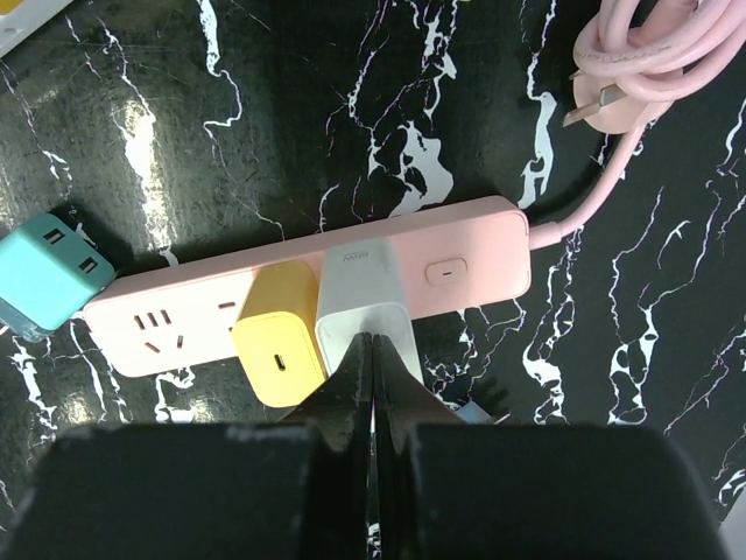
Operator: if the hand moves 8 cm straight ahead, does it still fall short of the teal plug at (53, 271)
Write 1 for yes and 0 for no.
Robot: 0
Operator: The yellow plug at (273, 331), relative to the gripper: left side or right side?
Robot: Left.
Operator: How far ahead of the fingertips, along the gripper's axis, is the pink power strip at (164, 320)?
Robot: Roughly 4.0 cm.
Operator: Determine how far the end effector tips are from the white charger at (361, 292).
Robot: Roughly 1.8 cm.
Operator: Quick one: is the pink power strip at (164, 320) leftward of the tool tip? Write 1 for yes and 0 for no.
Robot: 1
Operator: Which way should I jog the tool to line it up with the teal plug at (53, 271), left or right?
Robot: Left.
